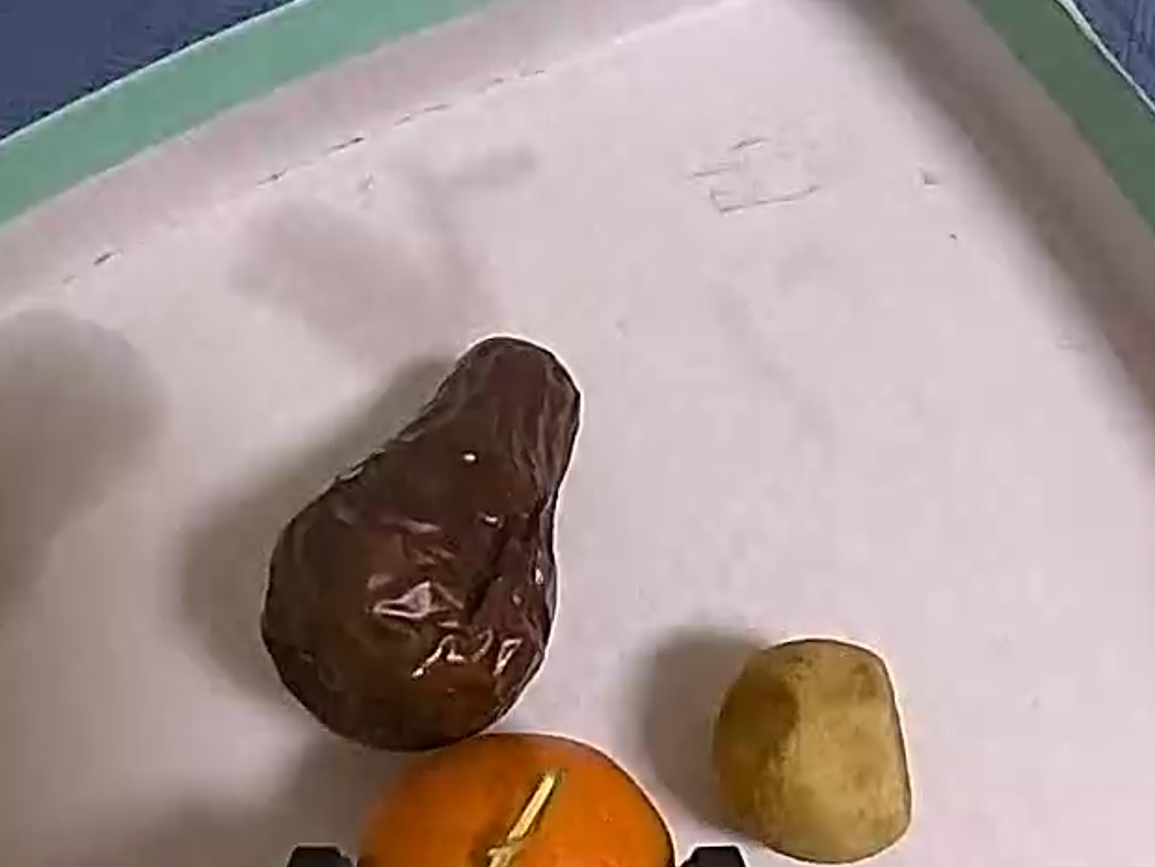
**Question:** If the small yellow fruit located at (813, 748) were pushed sideways until it fit snugly against the brown avocado, which way would it travel in the photo, right or left?
**Answer:** Left

**Question:** Would a block dropped immediately to the image-left of the brown avocado crowd the space between the brown avocado and the small yellow fruit located at (813, 748)?
**Answer:** No

**Question:** If you stood opposite the camera facing the lens, which side is the tray located at (943, 304) on, right or left?
**Answer:** Left

